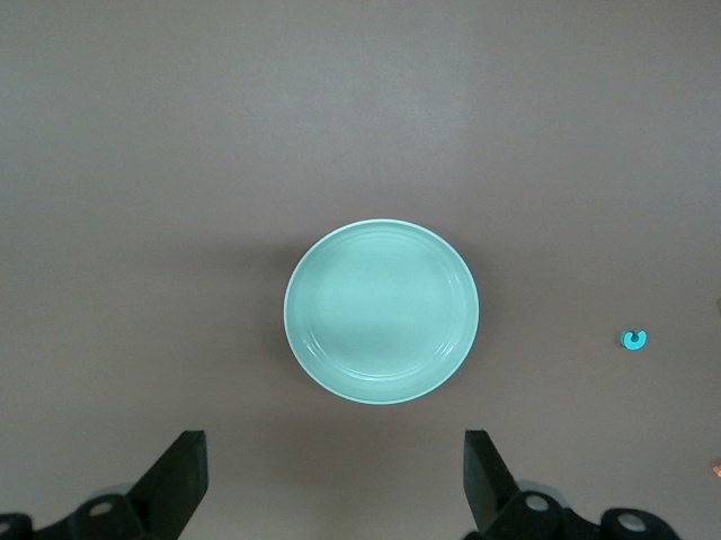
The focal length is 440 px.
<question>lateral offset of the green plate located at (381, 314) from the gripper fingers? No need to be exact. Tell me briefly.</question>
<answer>3 centimetres right to line up with the green plate.</answer>
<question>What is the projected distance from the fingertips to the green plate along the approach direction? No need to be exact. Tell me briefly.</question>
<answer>30 centimetres along the approach axis.</answer>
